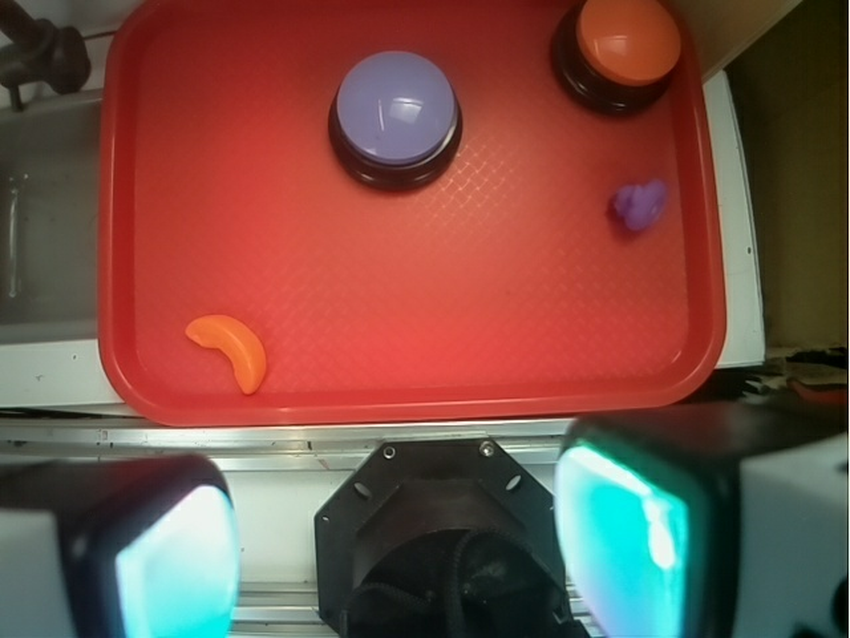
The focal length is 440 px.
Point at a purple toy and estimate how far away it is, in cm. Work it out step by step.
Location: (639, 205)
Endpoints: (616, 214), (666, 197)
Apparent size = √((666 - 616)² + (214 - 197)²) = 53 px
Real size ≈ 3.6 cm
Distance from the camera = focal length × real size / apparent size = 440 × 3.6 / 53 = 29.9 cm
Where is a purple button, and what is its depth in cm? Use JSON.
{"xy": [393, 106], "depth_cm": 27.4}
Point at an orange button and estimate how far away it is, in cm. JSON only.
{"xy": [626, 37], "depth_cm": 27.7}
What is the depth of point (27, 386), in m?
0.31
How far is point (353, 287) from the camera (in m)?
0.31
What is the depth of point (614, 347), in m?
0.30
